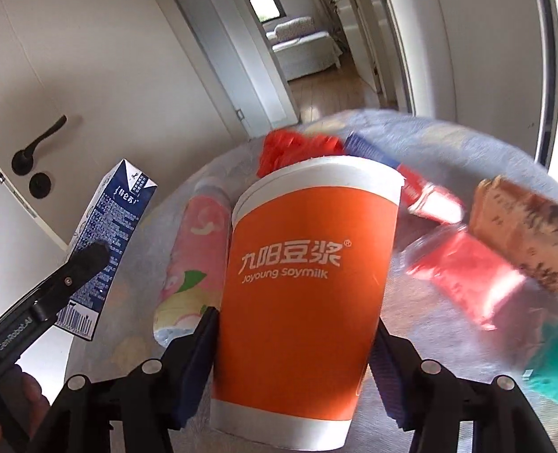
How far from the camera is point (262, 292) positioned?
0.093m

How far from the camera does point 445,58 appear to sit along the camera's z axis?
753 mm

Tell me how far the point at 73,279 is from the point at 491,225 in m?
0.262

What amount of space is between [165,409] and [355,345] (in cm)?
6.4

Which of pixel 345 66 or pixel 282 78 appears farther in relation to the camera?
pixel 345 66

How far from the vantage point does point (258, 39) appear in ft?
5.931

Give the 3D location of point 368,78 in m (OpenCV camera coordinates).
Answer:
(0.877, -1.529, 2.402)

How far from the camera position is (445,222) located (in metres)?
0.161

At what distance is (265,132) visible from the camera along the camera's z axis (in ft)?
7.923

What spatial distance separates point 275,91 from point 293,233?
2358 millimetres

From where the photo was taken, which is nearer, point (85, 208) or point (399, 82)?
point (85, 208)

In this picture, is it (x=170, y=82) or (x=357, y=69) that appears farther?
(x=357, y=69)

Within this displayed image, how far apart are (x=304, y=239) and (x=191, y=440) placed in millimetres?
168

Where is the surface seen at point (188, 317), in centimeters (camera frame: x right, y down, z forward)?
(-5.8, 5.6, 16.0)

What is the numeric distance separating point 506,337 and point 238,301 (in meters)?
0.153

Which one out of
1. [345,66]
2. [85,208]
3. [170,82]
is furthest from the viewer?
[345,66]

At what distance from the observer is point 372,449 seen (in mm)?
104

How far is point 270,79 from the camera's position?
206.8cm

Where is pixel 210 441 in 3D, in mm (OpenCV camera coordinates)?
(-48, 142, 138)

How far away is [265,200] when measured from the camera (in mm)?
108

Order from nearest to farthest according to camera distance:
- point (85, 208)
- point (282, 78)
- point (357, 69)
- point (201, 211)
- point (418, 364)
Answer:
1. point (418, 364)
2. point (201, 211)
3. point (85, 208)
4. point (282, 78)
5. point (357, 69)

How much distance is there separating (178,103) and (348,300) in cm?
93.2

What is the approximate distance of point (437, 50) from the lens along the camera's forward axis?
0.740 metres
